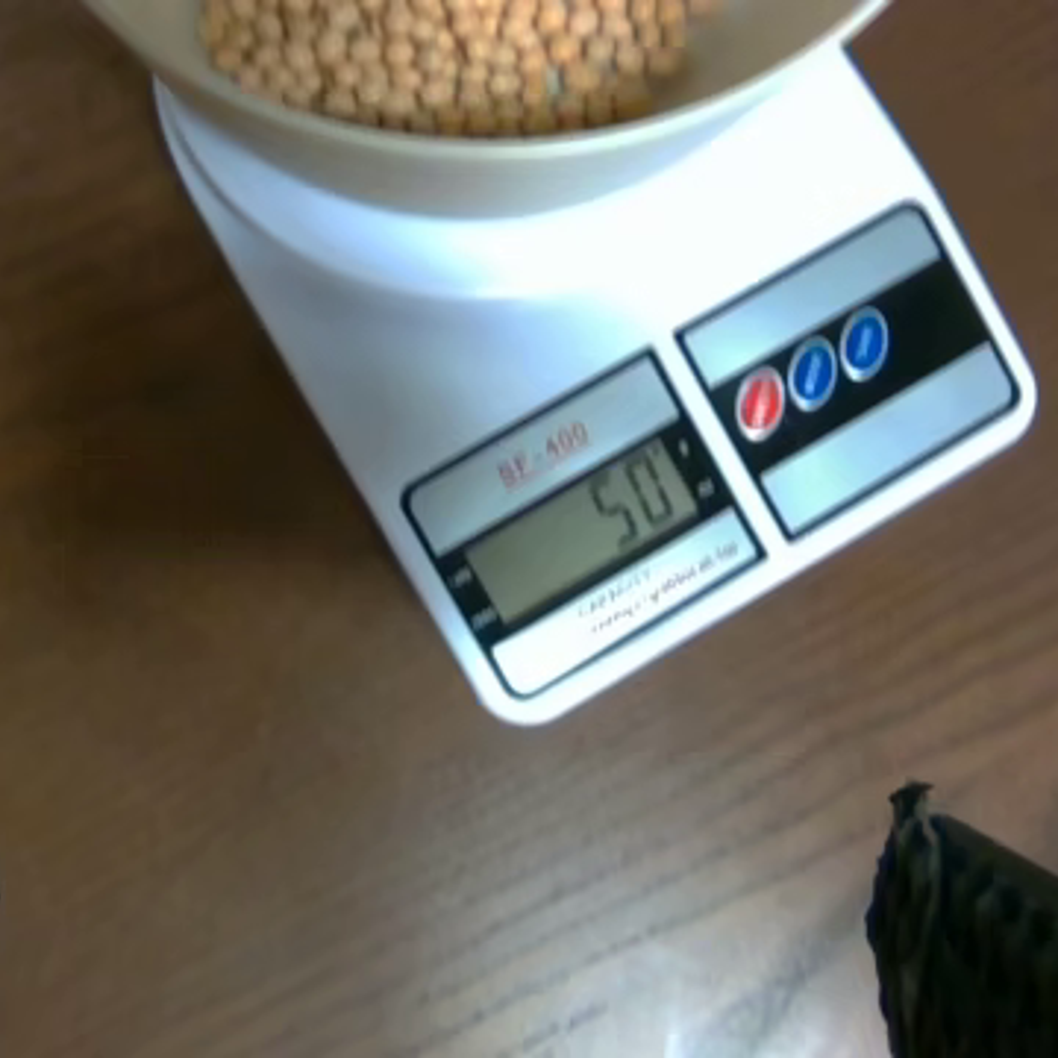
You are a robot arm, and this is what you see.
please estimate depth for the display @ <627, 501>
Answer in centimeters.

I'd say 21.5 cm.

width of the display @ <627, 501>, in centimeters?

Close to 1.8 cm.

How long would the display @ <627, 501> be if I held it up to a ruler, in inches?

My estimate is 2.0 in.

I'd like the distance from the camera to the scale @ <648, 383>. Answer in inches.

8.5 in or so.

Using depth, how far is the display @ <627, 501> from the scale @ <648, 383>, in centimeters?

Close to 2.7 cm.

